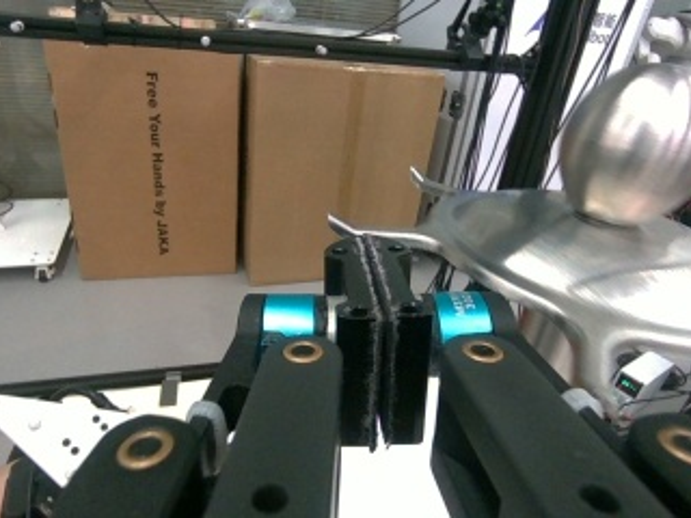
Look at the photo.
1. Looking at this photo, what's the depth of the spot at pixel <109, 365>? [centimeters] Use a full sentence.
In camera coordinates, the spot at pixel <109, 365> has a depth of 144.6cm.
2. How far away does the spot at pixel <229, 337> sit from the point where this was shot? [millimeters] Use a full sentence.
The z-distance from the camera to the spot at pixel <229, 337> is 1652mm.
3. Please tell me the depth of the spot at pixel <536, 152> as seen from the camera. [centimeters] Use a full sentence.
The spot at pixel <536, 152> is at a depth of 131.2cm.
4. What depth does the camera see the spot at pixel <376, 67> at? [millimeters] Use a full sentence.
The estimated depth of the spot at pixel <376, 67> from the camera is 1743mm.
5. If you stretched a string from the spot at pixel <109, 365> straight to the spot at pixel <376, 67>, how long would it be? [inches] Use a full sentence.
Measured in 3D, the distance from the spot at pixel <109, 365> to the spot at pixel <376, 67> is 54.8in.
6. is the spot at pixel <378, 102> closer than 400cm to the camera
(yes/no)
yes
